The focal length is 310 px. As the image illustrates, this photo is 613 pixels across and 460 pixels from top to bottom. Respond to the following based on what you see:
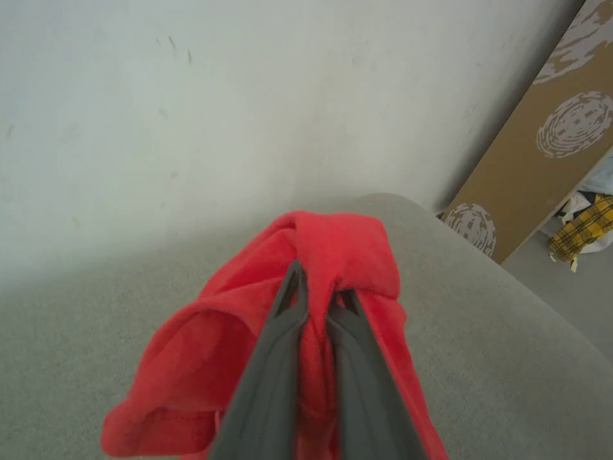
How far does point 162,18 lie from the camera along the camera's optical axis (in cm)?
31.7

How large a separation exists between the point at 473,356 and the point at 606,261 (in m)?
1.291

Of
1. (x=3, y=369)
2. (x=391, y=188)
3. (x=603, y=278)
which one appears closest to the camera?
(x=3, y=369)

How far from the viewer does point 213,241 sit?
419mm

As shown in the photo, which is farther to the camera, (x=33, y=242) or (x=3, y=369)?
(x=33, y=242)

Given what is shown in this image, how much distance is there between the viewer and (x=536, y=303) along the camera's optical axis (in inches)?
18.35

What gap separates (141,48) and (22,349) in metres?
0.302

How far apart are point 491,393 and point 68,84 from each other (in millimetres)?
543

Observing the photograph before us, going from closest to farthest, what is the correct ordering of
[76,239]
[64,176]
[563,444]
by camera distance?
[563,444] < [64,176] < [76,239]

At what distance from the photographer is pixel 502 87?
2.540 ft

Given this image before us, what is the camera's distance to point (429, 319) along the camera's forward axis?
1.265ft

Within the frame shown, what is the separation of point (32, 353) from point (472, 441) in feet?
1.310

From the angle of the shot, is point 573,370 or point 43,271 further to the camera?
point 43,271

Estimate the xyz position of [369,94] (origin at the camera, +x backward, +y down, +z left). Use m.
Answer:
(-0.539, -0.237, -0.109)

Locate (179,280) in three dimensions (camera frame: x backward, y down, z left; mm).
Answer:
(-361, 56, 141)

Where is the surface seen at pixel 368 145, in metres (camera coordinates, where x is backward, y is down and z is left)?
(-0.636, -0.173, -0.125)

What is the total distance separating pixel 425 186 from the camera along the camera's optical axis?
0.926 metres

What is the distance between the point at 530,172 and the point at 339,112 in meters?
0.576

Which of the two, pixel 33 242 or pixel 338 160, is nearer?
pixel 33 242

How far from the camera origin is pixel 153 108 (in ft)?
1.225

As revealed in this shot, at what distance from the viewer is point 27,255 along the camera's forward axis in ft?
1.354

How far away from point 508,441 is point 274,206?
1.566 feet

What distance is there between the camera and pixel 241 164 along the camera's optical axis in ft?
1.637
